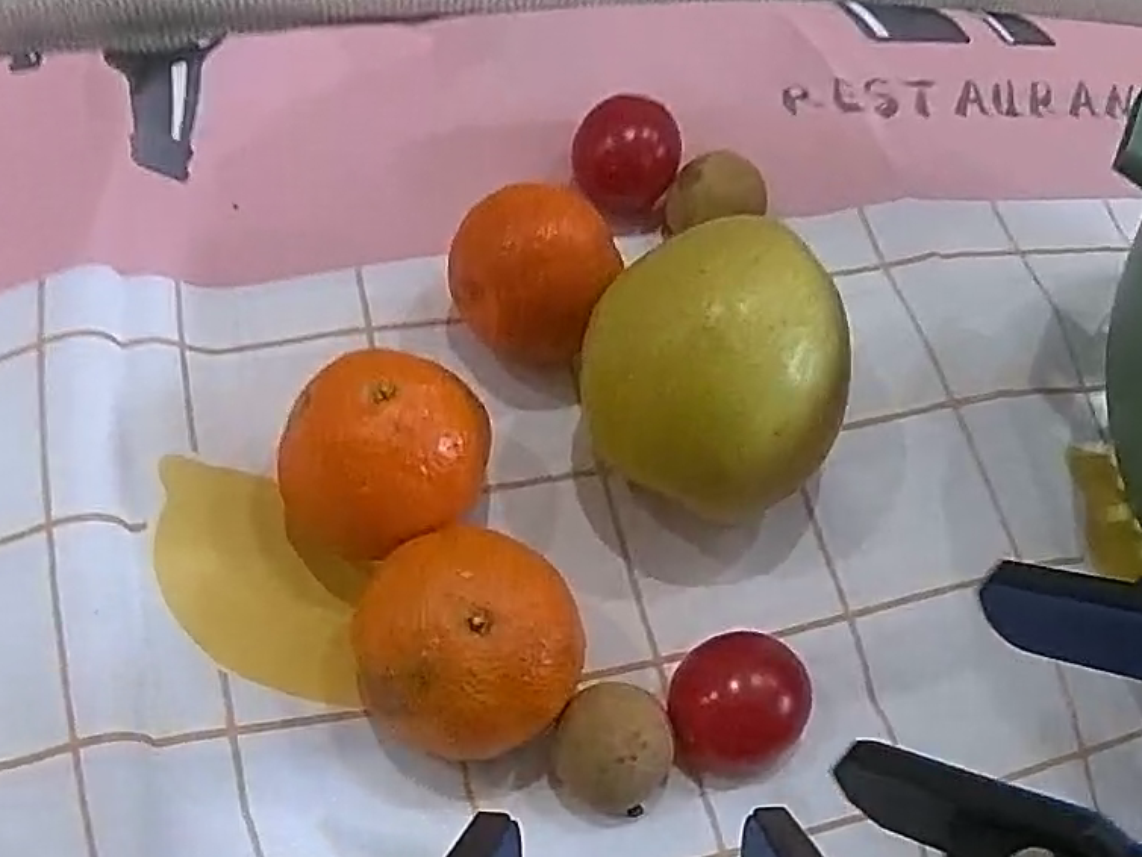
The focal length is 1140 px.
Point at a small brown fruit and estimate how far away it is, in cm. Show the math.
Location: (612, 750)
Edges: (579, 802), (646, 692)
Apparent size = sqrt((646 - 579)^2 + (802 - 692)^2) = 129 px
True size: about 2.6 cm
Distance = focal length * true size / apparent size = 1140 * 2.6 / 129 = 23.0 cm
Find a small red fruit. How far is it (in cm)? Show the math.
Location: (629, 149)
Edges: (579, 128), (671, 181)
Apparent size = sqrt((671 - 579)^2 + (181 - 128)^2) = 106 px
True size: about 2.9 cm
Distance = focal length * true size / apparent size = 1140 * 2.9 / 106 = 31.2 cm
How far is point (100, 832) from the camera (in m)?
0.20
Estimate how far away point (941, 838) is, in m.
0.16
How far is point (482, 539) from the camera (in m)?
0.23
